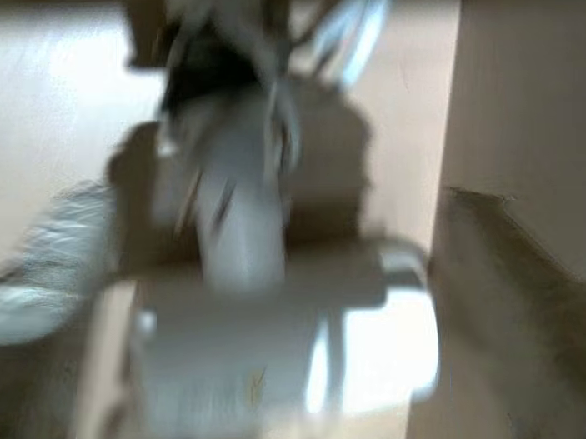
(1) Along the optical axis, what's the offset from the point at [2, 25] to the point at [12, 250]?
Solution: 0.028 m
(2) Find the depth of the point at [402, 375].
Solution: 0.213 m
(3) Please compare the point at [329, 363] and the point at [302, 171] and say which is nearer to the camera.
Solution: the point at [329, 363]
